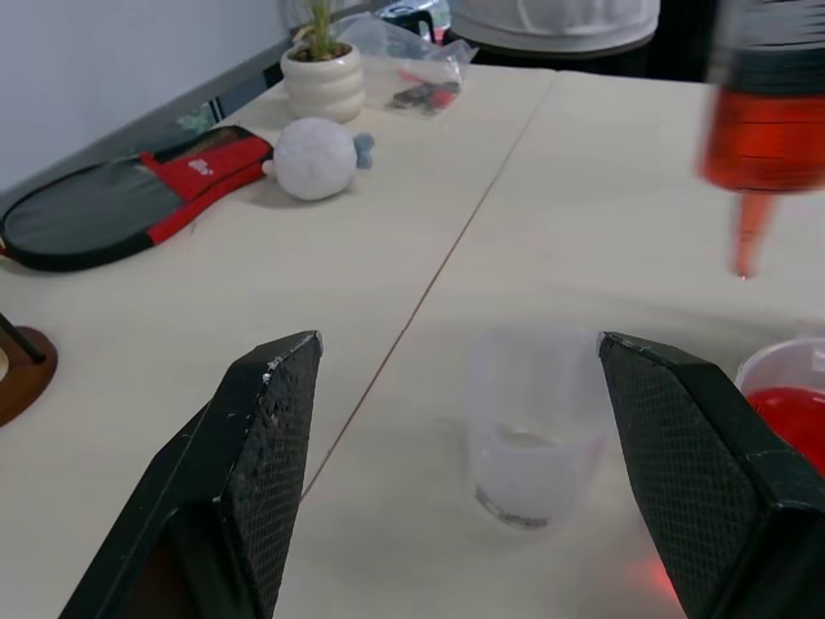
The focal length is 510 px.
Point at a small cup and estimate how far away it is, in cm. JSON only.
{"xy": [531, 427], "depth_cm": 29.8}
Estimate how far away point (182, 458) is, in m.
0.06
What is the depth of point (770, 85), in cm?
14.4
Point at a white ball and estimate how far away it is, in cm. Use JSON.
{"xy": [312, 157], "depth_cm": 46.3}
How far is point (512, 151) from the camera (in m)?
0.55
